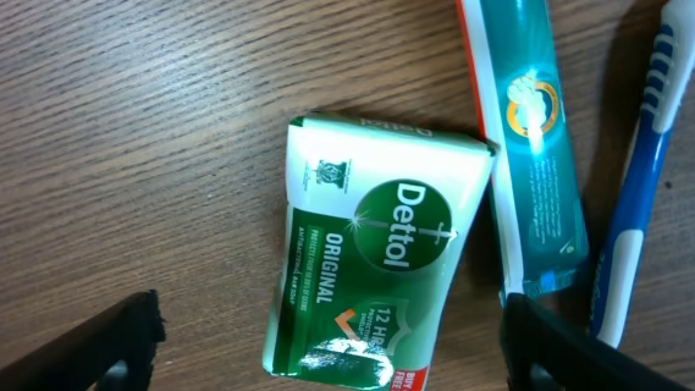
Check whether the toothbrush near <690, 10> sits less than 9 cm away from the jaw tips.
no
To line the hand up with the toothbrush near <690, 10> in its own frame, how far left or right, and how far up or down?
right by 9.7 cm and up by 6.5 cm
